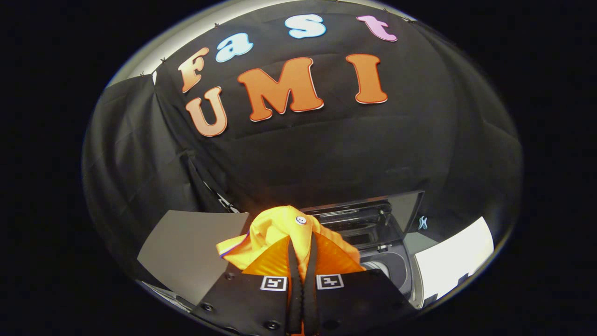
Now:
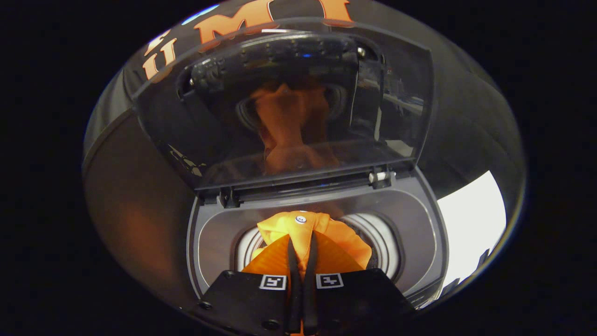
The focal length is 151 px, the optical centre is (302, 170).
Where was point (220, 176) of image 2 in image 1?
hidden
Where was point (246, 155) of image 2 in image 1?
hidden
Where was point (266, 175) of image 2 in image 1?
hidden
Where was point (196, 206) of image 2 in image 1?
hidden
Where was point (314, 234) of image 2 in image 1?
on the gripper
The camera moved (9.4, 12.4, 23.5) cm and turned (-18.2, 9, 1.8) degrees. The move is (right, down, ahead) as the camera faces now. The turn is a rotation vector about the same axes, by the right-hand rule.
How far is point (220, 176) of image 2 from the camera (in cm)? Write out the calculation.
Same point in image 1: hidden, so can't triangulate
Depth ≈ 23.2 cm
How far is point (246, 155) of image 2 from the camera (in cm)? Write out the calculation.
Same point in image 1: hidden, so can't triangulate
Depth ≈ 20.7 cm
